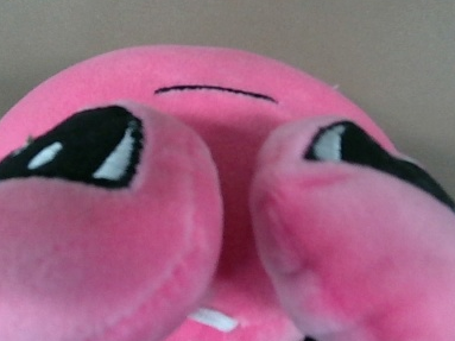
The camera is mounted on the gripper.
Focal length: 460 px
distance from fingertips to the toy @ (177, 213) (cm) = 8.4
